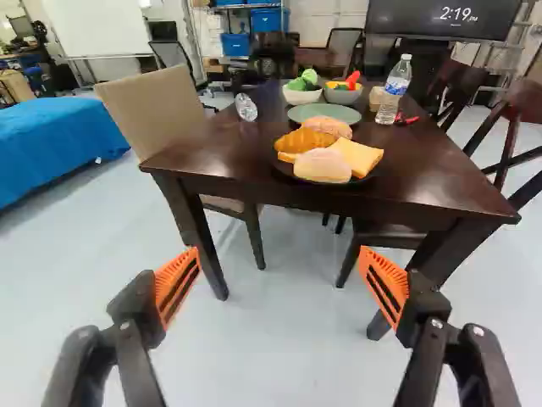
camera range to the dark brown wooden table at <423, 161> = 47.7 cm
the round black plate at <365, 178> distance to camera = 39.8 cm
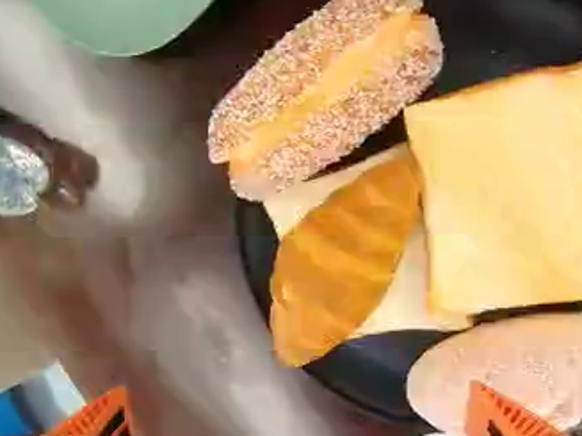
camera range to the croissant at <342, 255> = 22.1 cm
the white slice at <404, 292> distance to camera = 24.6 cm
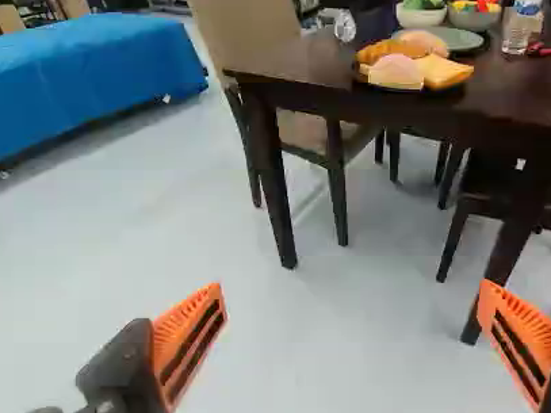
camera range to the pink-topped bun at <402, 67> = 56.7 cm
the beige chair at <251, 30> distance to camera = 111.9 cm
